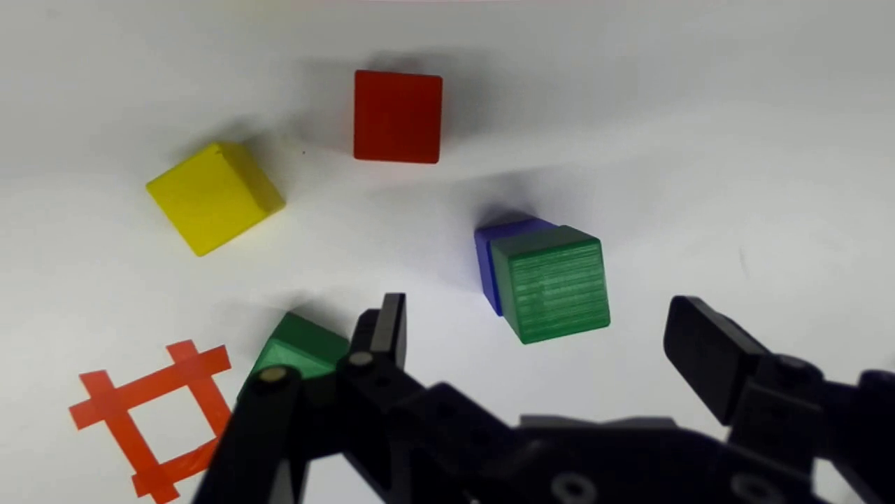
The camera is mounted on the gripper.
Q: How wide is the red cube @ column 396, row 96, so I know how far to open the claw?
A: Just about 4.9cm.
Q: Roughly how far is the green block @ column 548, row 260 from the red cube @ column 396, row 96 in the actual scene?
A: Best guess: 12.5cm.
